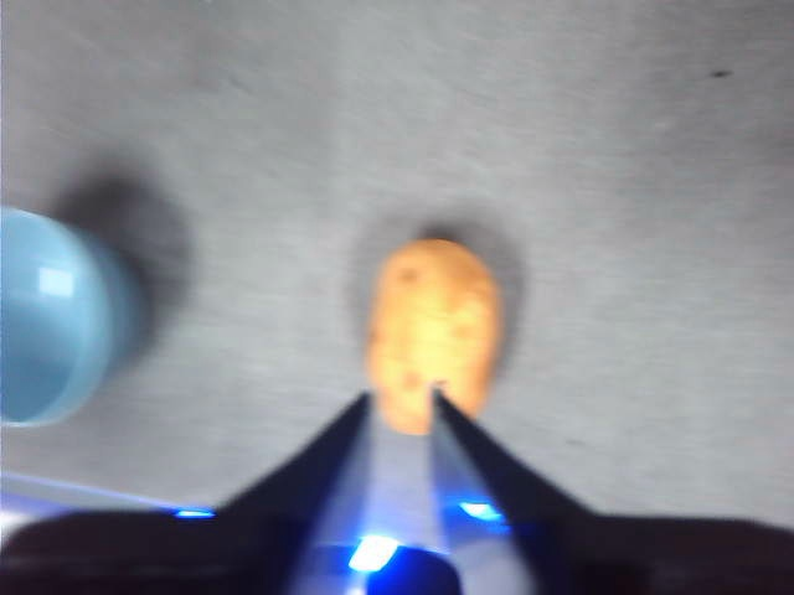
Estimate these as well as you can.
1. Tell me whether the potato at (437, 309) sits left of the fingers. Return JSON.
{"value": false}
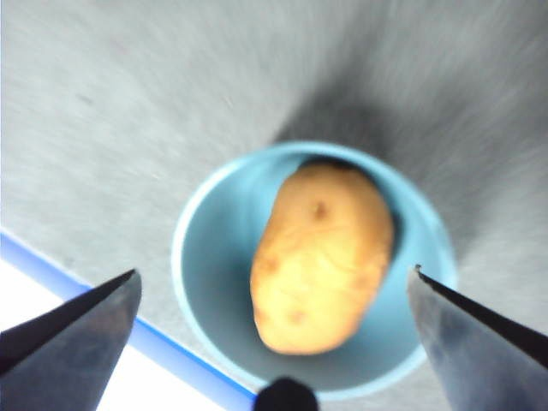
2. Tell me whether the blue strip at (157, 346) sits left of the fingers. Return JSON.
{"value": true}
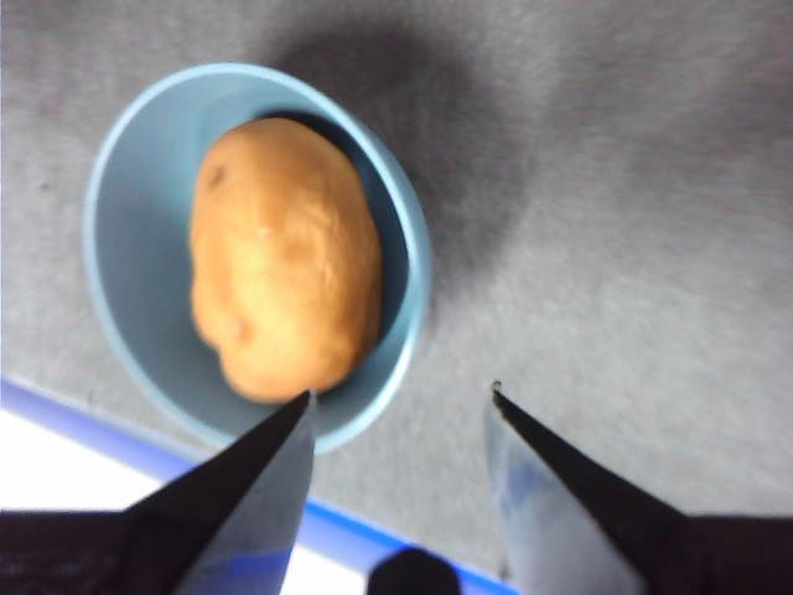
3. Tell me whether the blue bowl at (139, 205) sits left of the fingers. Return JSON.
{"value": true}
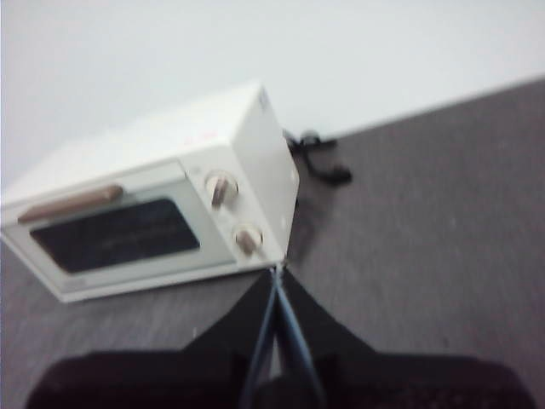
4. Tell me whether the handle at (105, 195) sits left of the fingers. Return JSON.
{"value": true}
